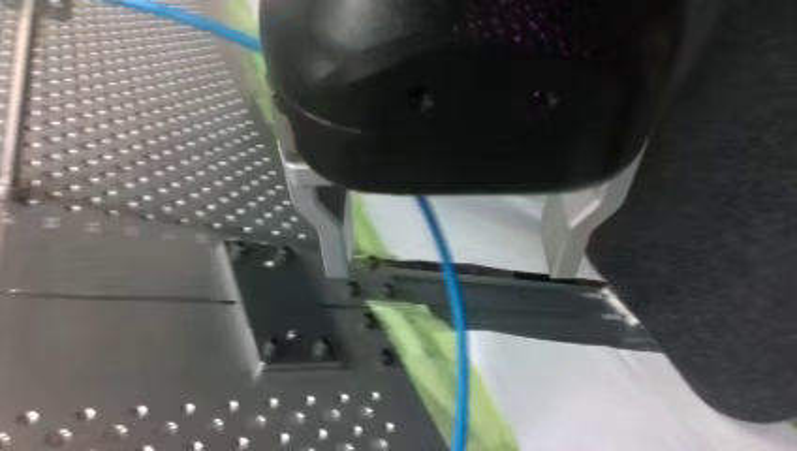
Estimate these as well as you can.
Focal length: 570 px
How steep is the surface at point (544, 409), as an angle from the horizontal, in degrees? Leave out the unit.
3
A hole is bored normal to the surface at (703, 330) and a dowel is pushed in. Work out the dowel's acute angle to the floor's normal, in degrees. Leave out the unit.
76
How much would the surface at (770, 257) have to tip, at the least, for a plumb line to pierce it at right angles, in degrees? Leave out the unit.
87
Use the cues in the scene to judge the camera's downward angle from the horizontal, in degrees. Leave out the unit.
26
